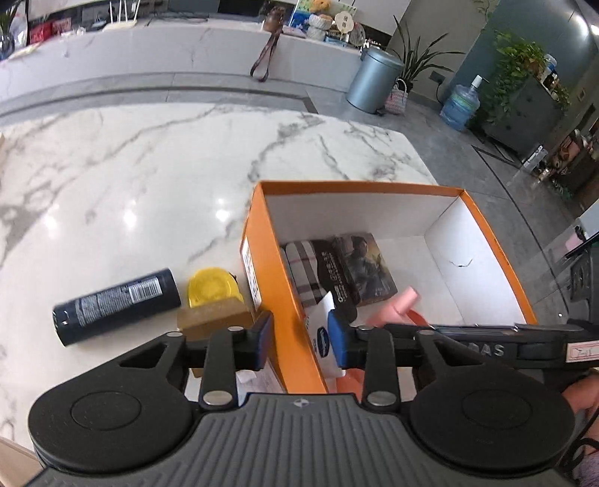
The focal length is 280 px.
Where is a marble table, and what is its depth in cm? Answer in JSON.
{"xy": [150, 169], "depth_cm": 34.4}
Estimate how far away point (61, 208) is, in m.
0.27
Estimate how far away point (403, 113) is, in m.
1.81
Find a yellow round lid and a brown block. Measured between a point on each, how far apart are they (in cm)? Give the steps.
Yellow round lid: at (213, 287), depth ≈ 26.5 cm
Brown block: at (215, 318), depth ≈ 19.6 cm
Difference in the image plane ≈ 2.7 cm
Depth difference = 26.5 - 19.6 = 6.9 cm
Distance = √(difference in the image plane² + depth difference²) = √(2.7² + 6.9²) = 7.4 cm
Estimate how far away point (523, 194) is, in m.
1.94
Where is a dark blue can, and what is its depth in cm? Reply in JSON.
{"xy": [116, 305], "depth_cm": 21.3}
